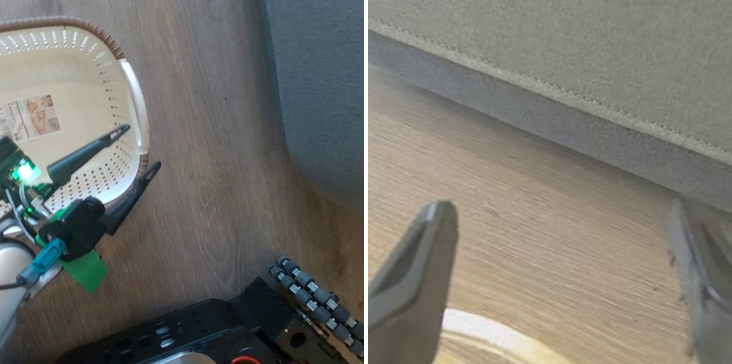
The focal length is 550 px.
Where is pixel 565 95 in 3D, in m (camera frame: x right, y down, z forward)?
(0.010, -0.061, 0.384)

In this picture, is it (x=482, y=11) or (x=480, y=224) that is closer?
(x=482, y=11)

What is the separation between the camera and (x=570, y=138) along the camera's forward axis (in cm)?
43.9

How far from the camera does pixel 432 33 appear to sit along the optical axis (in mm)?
406

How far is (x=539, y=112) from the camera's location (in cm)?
42.5

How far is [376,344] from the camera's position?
0.08 metres

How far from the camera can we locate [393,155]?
0.50 metres

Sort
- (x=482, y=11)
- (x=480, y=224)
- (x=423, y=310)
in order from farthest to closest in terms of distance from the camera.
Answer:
1. (x=480, y=224)
2. (x=482, y=11)
3. (x=423, y=310)

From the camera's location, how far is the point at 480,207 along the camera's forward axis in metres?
0.47

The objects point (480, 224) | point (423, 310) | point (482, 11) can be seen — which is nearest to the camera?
point (423, 310)

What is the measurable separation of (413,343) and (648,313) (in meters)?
0.35

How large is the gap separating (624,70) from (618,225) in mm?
161

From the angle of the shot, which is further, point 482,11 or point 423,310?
point 482,11

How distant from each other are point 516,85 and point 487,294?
15.7 cm

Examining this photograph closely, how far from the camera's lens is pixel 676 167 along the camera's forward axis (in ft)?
1.30

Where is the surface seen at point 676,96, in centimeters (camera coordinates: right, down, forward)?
(8.0, -5.4, 34.0)

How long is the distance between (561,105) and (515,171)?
0.369 feet

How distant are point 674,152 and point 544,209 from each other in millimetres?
137

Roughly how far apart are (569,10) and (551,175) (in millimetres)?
190

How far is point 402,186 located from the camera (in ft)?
1.57

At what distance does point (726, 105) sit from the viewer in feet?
1.07

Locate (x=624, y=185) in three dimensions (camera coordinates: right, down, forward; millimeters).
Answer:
(67, 2, 493)
